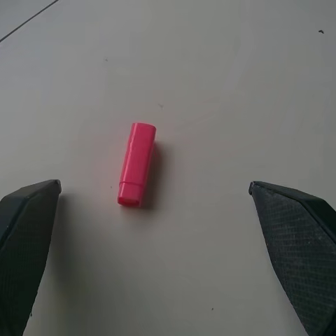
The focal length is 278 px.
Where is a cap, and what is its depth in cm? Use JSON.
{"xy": [136, 163], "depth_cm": 10.0}
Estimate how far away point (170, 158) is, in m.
0.11
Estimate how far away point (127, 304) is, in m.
0.09
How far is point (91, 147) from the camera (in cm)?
11.2
